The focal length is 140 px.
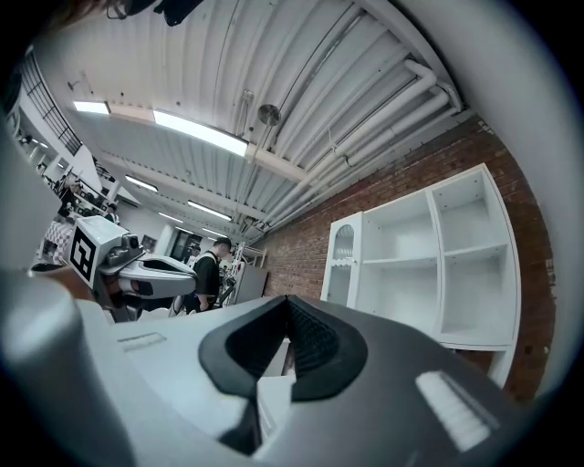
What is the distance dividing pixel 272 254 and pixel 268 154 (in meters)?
2.105

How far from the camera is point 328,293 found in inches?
33.78

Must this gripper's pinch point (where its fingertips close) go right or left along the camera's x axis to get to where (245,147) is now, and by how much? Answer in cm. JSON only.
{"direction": "left", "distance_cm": 43.0}

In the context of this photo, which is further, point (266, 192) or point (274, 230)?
point (274, 230)

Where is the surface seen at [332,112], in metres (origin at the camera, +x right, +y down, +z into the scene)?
(0.413, -1.122, 1.055)

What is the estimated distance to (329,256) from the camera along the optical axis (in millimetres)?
963

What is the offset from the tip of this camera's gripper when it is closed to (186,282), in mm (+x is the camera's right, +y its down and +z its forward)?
(-125, 14, 43)

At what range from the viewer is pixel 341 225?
3.135ft

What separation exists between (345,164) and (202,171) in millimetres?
2657

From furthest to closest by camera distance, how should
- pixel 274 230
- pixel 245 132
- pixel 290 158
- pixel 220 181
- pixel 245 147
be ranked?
1. pixel 274 230
2. pixel 220 181
3. pixel 290 158
4. pixel 245 132
5. pixel 245 147

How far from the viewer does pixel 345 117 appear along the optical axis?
1089mm

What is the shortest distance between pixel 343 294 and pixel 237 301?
2.334 m

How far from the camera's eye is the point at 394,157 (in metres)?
0.987

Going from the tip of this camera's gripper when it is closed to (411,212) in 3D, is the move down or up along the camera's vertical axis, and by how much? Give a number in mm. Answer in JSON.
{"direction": "up", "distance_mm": 160}

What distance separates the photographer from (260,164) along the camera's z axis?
5.510ft

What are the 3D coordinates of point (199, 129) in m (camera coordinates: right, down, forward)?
(-0.900, -1.008, 1.066)

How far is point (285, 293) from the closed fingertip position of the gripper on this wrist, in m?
2.084

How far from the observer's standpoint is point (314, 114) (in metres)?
1.142

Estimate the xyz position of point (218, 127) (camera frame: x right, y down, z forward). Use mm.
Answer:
(-902, -1320, 1420)

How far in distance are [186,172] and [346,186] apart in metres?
3.149

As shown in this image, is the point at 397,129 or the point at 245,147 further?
the point at 245,147

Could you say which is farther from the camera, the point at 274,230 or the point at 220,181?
the point at 274,230

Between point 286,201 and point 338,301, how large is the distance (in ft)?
5.200

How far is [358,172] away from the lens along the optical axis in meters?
1.223

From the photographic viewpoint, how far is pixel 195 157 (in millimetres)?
2035

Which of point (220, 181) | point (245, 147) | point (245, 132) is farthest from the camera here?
point (220, 181)

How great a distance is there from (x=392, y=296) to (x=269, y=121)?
1502 millimetres
